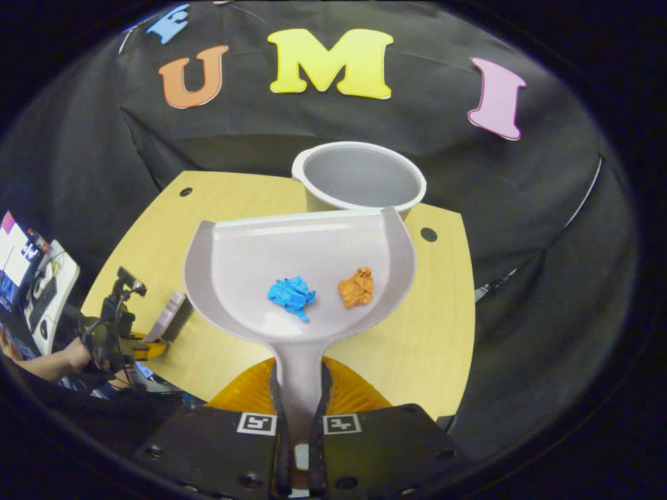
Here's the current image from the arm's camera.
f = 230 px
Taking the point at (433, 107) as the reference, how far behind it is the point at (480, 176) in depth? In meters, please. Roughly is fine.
0.11
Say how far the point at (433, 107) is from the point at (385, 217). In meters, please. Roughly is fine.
0.47
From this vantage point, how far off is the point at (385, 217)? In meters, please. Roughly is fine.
0.20
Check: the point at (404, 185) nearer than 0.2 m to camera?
No
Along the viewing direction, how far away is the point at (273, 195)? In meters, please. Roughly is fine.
0.61
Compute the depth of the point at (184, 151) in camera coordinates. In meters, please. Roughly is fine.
0.63
